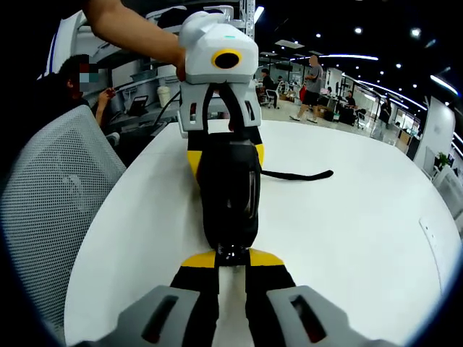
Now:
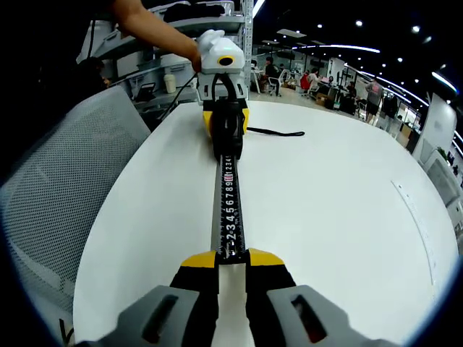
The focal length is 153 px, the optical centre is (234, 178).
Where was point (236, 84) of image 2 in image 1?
[243, 101]
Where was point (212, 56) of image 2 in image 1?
[202, 50]
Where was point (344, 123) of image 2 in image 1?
[363, 146]
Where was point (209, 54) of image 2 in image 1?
[197, 48]
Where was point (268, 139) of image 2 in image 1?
[289, 185]
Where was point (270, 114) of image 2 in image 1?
[283, 139]
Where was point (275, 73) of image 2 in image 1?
[272, 85]
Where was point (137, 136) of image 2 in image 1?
[108, 174]
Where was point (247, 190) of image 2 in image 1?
hidden
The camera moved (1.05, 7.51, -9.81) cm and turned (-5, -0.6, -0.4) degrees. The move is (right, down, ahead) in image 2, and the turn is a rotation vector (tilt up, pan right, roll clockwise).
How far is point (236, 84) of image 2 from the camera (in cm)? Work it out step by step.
Same point in image 1: (243, 101)
Lens distortion: too large to triangulate
Estimated depth ≈ 25.3 cm
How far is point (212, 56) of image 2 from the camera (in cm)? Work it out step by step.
Same point in image 1: (202, 50)
Lens distortion: too large to triangulate
Estimated depth ≈ 18.7 cm
